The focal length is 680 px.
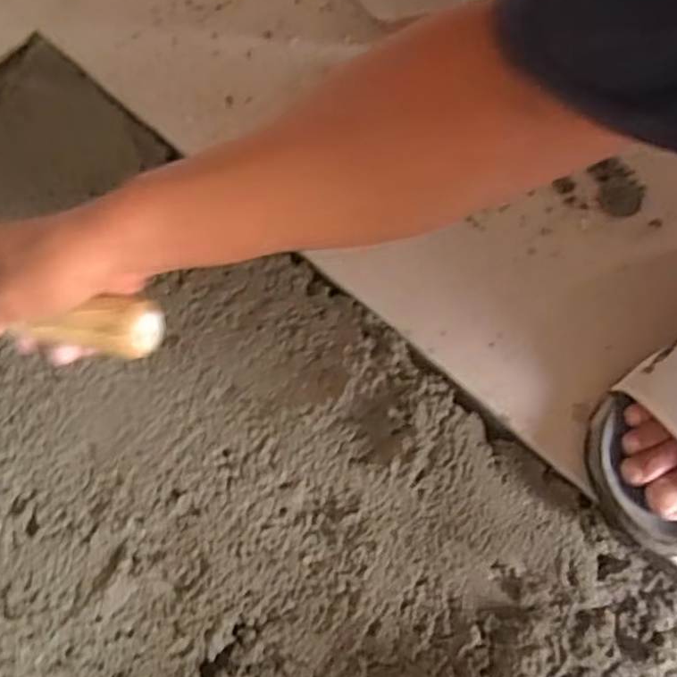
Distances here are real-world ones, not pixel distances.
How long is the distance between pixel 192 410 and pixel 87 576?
0.139 m

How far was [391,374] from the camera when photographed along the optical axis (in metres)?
0.524

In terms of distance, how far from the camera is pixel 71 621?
0.417m

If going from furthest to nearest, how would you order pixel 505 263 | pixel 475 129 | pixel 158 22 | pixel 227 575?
pixel 158 22
pixel 505 263
pixel 227 575
pixel 475 129

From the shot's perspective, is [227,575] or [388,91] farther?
[227,575]

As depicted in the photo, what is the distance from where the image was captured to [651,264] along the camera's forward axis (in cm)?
58.0

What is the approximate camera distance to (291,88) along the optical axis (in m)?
0.610

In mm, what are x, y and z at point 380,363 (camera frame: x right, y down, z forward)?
(26, 23, 525)

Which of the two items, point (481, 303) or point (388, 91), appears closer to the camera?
point (388, 91)

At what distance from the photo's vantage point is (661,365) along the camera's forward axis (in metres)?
0.506

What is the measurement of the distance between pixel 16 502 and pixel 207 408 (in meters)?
0.152

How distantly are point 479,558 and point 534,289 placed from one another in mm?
211

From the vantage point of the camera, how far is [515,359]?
21.09 inches

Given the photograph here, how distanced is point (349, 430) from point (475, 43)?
272 mm

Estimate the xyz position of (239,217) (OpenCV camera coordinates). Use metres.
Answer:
(-0.052, -0.058, 0.345)

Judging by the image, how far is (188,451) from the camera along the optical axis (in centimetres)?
48.0

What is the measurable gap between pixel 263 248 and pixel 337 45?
1.112 ft

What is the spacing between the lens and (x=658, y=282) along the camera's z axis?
1.891 feet

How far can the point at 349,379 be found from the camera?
51.1 centimetres

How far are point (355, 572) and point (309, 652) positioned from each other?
6.1cm

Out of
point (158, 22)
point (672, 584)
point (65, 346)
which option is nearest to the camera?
point (65, 346)

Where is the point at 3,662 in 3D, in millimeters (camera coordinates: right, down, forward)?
(-220, 213, 396)
